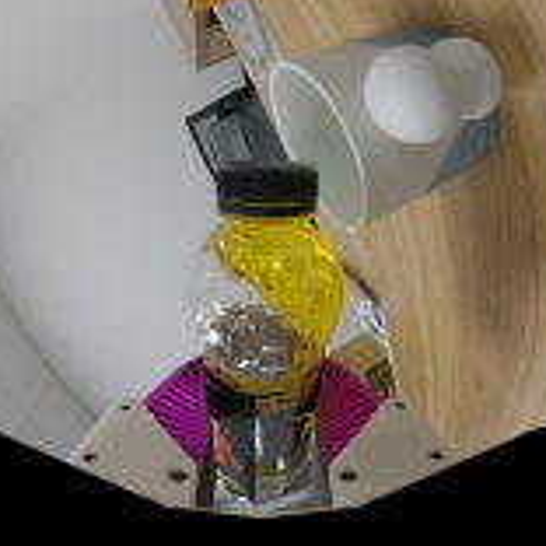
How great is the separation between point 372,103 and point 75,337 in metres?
2.158

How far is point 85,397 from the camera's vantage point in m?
1.891

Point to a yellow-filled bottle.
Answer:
(264,288)

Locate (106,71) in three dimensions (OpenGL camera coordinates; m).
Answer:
(-0.887, 1.042, -1.174)

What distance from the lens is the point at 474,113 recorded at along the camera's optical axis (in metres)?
0.083

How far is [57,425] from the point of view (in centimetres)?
150.5

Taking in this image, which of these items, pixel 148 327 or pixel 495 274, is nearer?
pixel 495 274

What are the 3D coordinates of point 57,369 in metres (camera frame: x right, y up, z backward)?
(-1.581, -0.772, -1.769)

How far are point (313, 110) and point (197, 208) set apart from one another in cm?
147.8

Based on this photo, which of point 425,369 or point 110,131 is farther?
point 110,131

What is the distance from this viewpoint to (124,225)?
4.941ft

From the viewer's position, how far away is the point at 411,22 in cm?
11.3

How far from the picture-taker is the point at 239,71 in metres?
1.320

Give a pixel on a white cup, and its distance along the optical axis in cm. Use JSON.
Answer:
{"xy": [397, 103], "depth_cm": 7.4}

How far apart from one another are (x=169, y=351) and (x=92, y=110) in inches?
59.39

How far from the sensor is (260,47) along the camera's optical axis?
0.337 metres

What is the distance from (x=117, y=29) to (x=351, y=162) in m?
1.546

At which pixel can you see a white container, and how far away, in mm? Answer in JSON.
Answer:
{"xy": [327, 124], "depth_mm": 162}

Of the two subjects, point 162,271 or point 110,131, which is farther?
point 162,271

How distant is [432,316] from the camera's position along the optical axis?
0.976 ft
